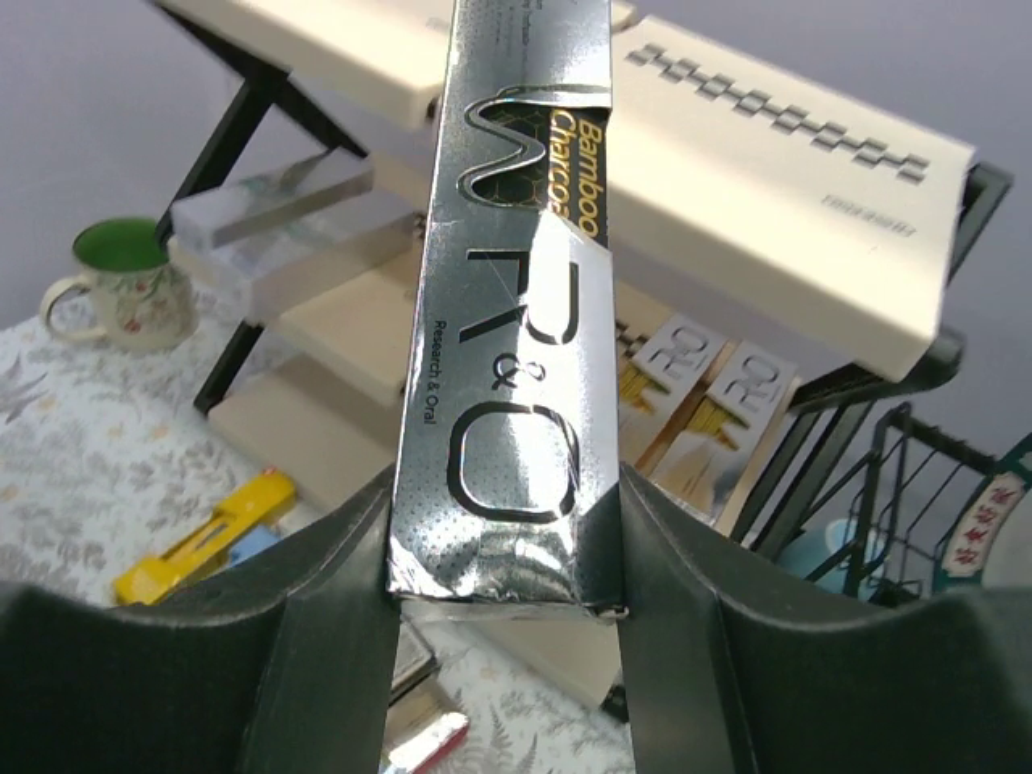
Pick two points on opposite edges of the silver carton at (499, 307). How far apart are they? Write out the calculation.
Actual size: about 4.4 cm
Edge pixels: (416, 307), (611, 307)
Size in the image = 611 - 416 = 195 px
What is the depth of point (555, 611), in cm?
12.1
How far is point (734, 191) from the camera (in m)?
0.284
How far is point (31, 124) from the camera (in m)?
0.647
